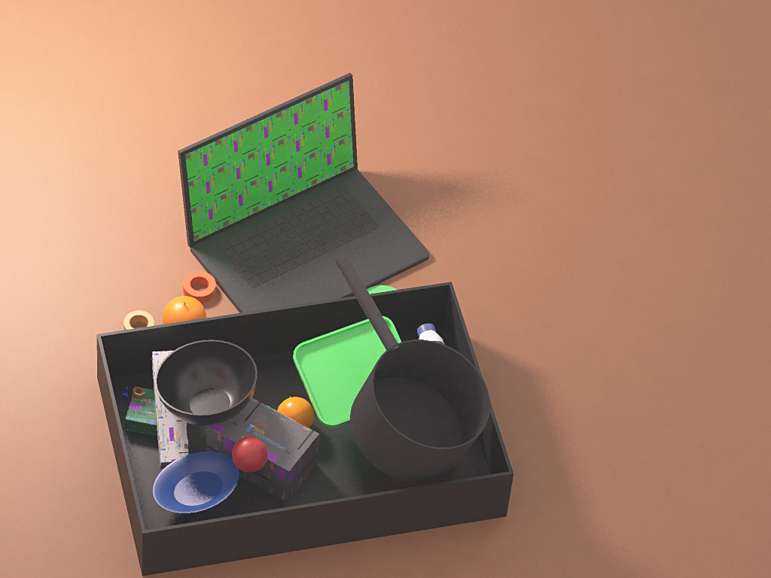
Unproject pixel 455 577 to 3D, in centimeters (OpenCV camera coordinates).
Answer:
(11.1, 46.1, 490.3)

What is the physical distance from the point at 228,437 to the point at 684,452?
2.508 ft

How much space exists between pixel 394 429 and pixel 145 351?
0.507m

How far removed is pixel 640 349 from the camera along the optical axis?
521.9 centimetres

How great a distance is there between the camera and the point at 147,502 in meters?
4.953

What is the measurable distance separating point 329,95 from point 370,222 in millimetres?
239

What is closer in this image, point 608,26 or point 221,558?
point 221,558

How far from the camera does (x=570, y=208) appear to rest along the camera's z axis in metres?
5.408

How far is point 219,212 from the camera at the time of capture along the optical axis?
527.4cm

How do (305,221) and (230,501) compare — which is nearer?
(230,501)

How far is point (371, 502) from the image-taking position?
485.8cm

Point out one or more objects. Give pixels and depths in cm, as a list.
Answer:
- ball (249, 454): 486.5 cm

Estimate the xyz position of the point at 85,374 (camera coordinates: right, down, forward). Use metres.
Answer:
(-0.499, 0.142, 5.110)

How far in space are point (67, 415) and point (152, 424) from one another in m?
0.150

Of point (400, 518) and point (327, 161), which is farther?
point (327, 161)

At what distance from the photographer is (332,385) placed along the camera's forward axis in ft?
16.433

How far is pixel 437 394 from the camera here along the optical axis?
16.402 feet

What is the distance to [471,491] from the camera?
16.081 ft
